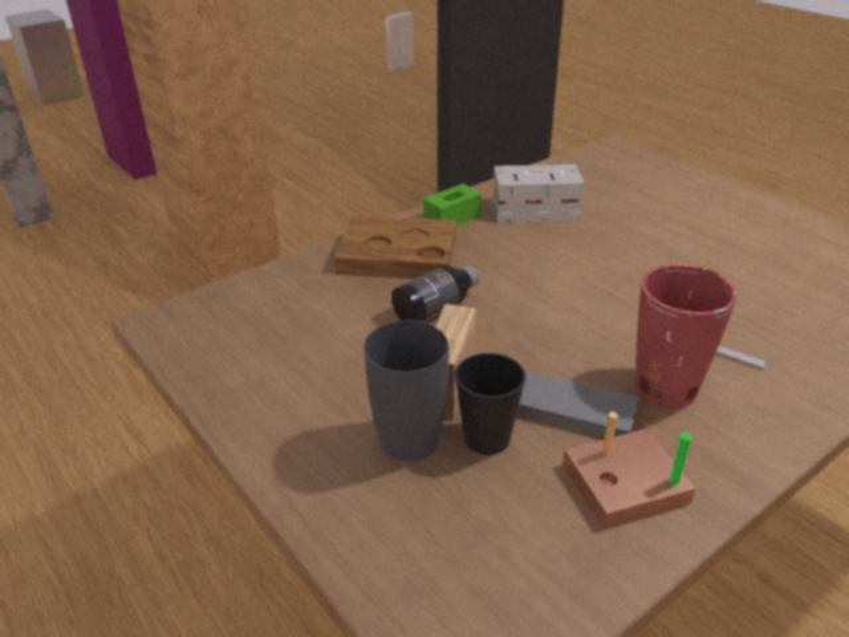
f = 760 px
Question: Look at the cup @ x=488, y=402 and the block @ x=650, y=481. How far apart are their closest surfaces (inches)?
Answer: 2

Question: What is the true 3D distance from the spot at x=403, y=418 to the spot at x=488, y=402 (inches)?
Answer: 3

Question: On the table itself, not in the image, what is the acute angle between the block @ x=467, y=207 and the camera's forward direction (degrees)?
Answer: 52

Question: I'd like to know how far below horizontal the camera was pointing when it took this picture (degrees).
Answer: 36

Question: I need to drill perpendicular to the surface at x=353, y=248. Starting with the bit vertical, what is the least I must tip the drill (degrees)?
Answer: 0

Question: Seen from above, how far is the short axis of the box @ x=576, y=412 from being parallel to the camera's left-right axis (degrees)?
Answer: 68

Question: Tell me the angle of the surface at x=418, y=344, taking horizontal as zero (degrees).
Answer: 89

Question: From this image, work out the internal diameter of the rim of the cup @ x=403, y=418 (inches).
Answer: 3

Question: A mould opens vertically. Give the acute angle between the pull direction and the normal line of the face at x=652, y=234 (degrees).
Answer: 0

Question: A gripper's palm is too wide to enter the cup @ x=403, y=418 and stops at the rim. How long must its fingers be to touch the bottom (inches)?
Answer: 5

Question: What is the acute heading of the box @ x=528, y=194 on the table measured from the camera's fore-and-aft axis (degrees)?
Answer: 89

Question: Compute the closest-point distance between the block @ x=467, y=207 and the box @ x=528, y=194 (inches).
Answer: 1

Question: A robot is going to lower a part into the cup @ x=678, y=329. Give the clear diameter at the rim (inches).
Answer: 4

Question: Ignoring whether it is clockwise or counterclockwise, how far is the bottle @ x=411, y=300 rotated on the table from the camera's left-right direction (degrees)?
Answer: 40

